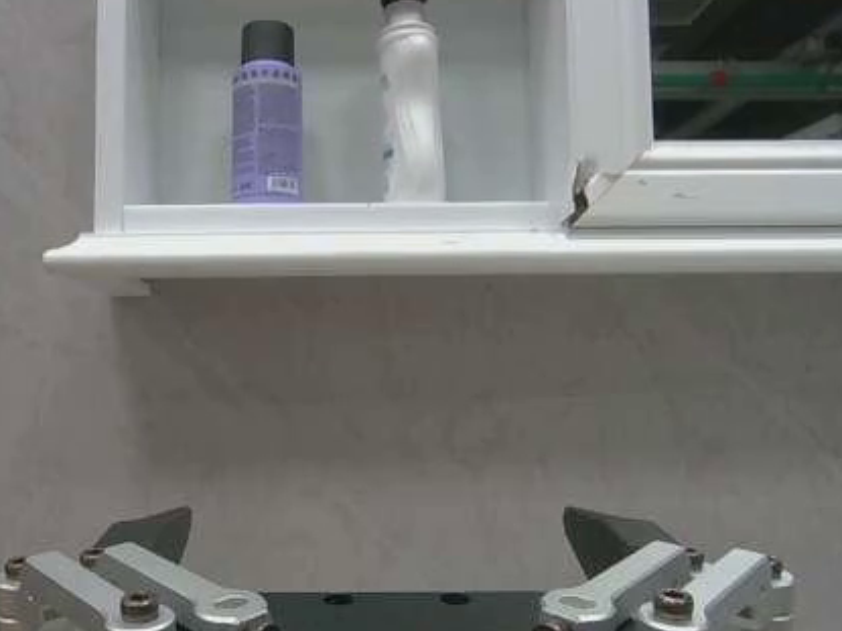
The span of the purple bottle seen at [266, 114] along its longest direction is 11.6 centimeters.
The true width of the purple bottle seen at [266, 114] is 4.3 centimeters.
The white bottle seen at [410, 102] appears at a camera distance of 49.8 centimeters.
